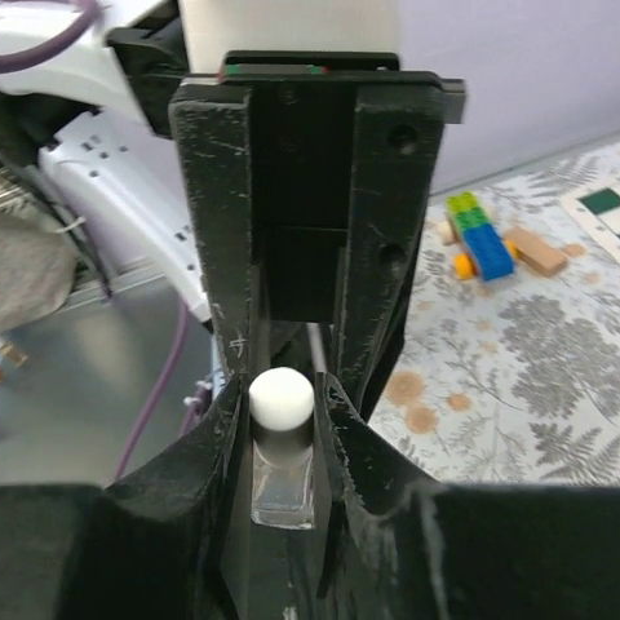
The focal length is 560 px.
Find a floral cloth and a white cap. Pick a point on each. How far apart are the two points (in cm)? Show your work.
Floral cloth: at (556, 388), depth ≈ 49.2 cm
White cap: at (282, 390), depth ≈ 12.6 cm
Difference across the image ≈ 24.5 cm
Depth difference = 49.2 - 12.6 = 36.6 cm
Straight-line distance = sqrt(difference across the image^2 + depth difference^2) = sqrt(24.5^2 + 36.6^2) = 44.0 cm
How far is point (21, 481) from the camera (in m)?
0.63
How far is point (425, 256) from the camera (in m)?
0.66
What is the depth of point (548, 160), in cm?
69.3
